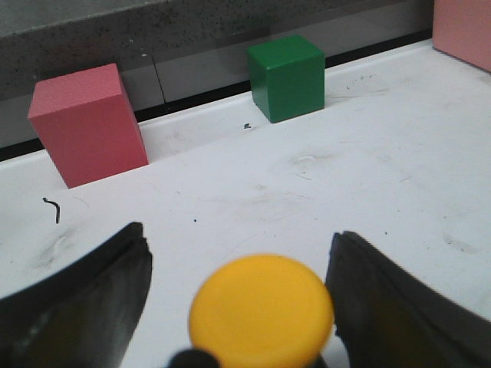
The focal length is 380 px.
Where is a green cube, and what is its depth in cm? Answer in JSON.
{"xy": [285, 65], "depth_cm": 28.1}
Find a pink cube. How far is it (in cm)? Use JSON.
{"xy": [80, 115], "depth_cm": 24.5}
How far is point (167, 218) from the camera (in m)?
0.236
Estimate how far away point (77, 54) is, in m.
0.290
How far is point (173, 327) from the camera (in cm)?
17.7
